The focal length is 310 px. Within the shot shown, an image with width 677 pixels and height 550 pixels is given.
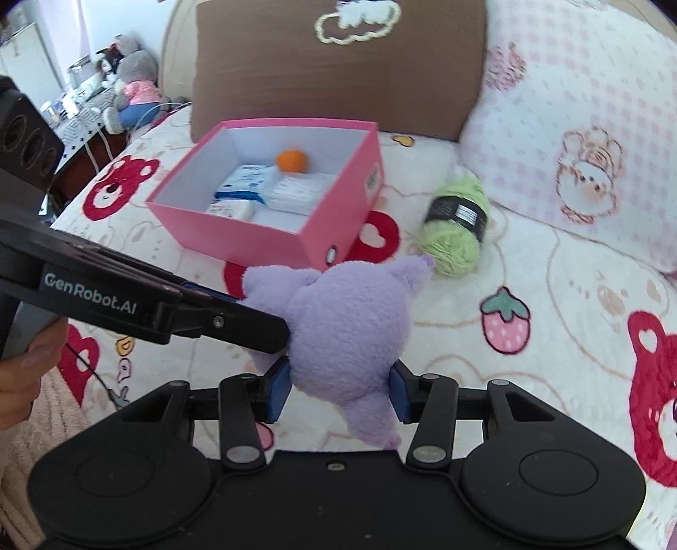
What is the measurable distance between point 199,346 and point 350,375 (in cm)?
29.6

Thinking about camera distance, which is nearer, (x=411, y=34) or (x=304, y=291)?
(x=304, y=291)

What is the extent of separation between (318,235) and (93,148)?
127.9cm

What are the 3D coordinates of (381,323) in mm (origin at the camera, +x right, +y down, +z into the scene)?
(19, 13, 131)

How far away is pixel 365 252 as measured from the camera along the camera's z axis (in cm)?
40.0

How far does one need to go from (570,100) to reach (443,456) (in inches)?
18.04

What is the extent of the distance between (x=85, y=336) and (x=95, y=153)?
1.032m

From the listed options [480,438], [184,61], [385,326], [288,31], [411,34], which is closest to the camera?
[385,326]

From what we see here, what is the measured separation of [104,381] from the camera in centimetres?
35.3

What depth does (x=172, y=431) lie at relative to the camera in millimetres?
60

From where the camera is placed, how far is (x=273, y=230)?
0.298 metres

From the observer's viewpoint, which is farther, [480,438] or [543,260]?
[543,260]

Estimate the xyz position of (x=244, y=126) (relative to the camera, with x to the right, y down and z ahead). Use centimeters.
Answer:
(-15.0, -27.7, 45.8)

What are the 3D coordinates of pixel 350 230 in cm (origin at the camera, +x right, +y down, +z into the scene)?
(2.0, -7.7, 38.8)

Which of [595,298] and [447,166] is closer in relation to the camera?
[595,298]

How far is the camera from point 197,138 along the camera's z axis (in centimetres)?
63.4

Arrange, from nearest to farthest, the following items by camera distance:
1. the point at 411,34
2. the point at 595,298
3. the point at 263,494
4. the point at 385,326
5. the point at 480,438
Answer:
the point at 263,494 → the point at 385,326 → the point at 480,438 → the point at 595,298 → the point at 411,34

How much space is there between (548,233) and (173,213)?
0.505m

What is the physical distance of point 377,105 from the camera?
457mm

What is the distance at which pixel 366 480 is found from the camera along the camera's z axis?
0.164ft

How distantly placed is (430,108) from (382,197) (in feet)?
0.588

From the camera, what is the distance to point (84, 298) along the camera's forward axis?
76 mm

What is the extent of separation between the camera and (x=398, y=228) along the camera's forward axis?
410 mm
